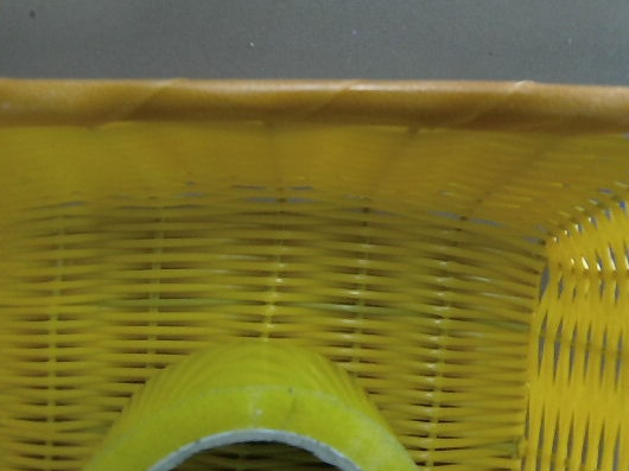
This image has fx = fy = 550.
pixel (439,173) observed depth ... 17.2 centimetres
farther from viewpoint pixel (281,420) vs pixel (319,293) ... pixel (319,293)
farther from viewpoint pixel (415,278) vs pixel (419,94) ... pixel (415,278)
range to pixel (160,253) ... 19.9 centimetres
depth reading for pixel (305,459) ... 20.1 centimetres
